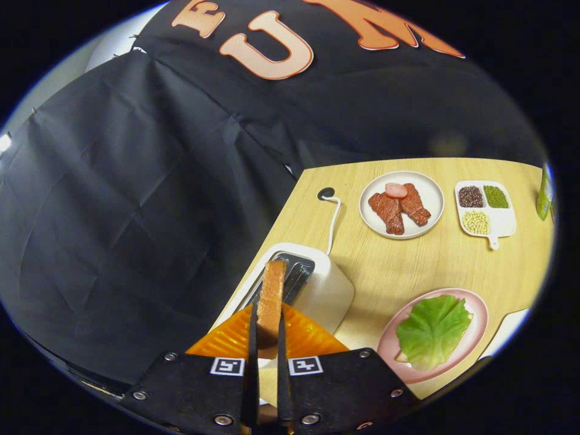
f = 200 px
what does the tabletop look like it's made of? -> It looks like light-coloured wood or a wood-effect laminate.
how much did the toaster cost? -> can't tell from the photo
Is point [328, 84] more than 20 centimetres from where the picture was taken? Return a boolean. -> True
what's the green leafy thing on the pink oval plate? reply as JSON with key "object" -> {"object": "lettuce leaf"}
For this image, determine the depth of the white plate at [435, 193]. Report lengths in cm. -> About 37.0 centimetres
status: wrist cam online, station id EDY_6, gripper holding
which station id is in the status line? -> EDY_6
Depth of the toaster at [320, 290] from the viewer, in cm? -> About 23.0 centimetres
